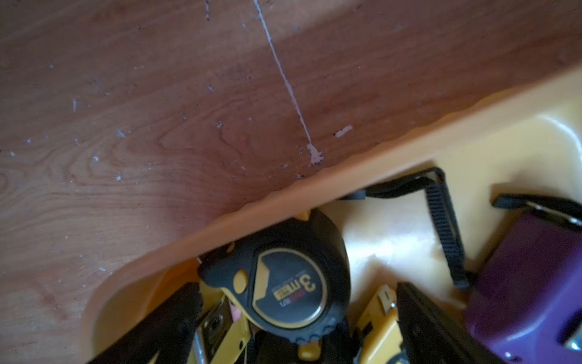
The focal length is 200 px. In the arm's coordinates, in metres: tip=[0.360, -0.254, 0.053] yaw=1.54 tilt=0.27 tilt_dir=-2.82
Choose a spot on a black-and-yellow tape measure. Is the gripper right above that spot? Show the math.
Black-and-yellow tape measure: pixel (292, 283)
Going straight down, the gripper lands at: (292, 292)
Gap right in the picture ~ 0.000 m
Gap up in the picture ~ 0.008 m
Picture right, in the arm's axes = (cos(yaw), sin(yaw)) = (cos(1.54), sin(1.54)) = (0.031, 1.000)
Picture up, in the arm's axes = (-sin(yaw), cos(yaw)) = (-1.000, 0.031)
Move = gap right * picture right + gap up * picture up = 0.000 * (0.031, 1.000) + 0.008 * (-1.000, 0.031) = (-0.008, 0.000) m
Target = tip + move = (0.360, -0.254) + (-0.008, 0.000) = (0.352, -0.254) m
Length of the move = sqrt((-0.008)**2 + 0.000**2) = 0.008 m
Lined up (within 0.02 m)? 0.008 < 0.02, so yes
